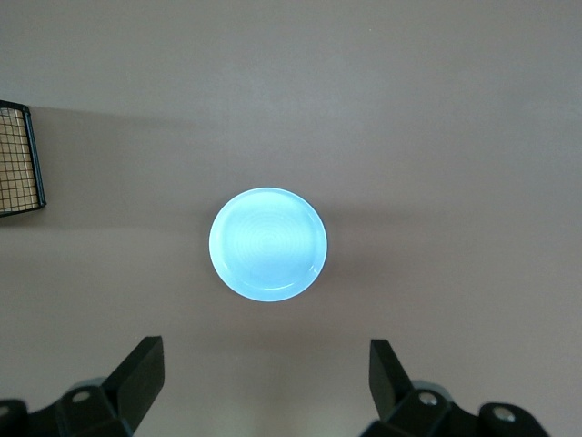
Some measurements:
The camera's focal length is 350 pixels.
Check whether the plate measures more than 10 cm from side to side.
(A) Yes
(B) No

A

